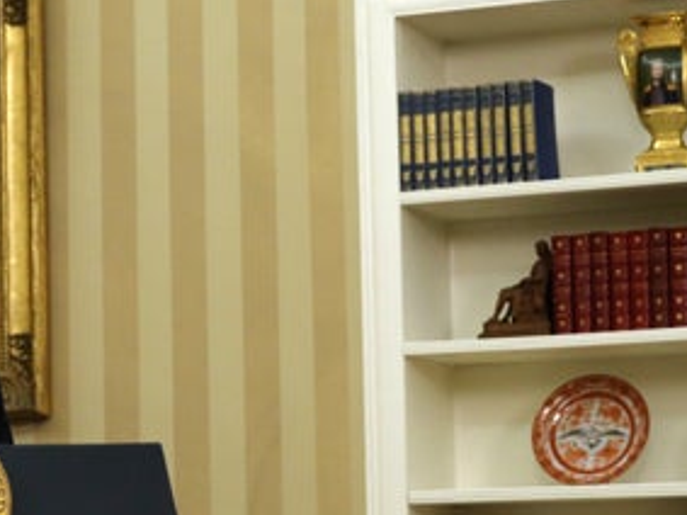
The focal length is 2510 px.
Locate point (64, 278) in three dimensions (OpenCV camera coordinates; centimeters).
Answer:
(-59, 4, 528)

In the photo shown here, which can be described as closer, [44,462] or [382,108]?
[44,462]

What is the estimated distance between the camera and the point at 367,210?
512 centimetres

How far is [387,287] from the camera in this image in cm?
512

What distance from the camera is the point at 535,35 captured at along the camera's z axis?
5.38 m

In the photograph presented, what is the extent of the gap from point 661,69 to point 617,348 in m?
0.57

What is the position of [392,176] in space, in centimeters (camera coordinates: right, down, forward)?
(10, -17, 514)

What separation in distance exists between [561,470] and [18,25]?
146 cm

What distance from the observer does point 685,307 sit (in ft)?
16.3

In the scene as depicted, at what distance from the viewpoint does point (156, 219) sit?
17.2ft

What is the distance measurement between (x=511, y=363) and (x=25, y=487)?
2759 mm

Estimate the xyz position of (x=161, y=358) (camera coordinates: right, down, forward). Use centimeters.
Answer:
(-38, 21, 523)

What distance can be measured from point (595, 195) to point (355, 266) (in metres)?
0.51

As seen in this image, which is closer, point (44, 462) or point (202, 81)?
point (44, 462)

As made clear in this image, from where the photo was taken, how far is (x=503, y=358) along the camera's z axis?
5263 mm

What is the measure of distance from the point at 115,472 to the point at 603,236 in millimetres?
2490

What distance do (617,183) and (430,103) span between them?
0.44m

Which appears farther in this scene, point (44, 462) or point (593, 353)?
point (593, 353)

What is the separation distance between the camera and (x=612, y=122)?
17.3 feet

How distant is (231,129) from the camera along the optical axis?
5229 millimetres

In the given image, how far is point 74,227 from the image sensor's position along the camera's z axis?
17.3ft
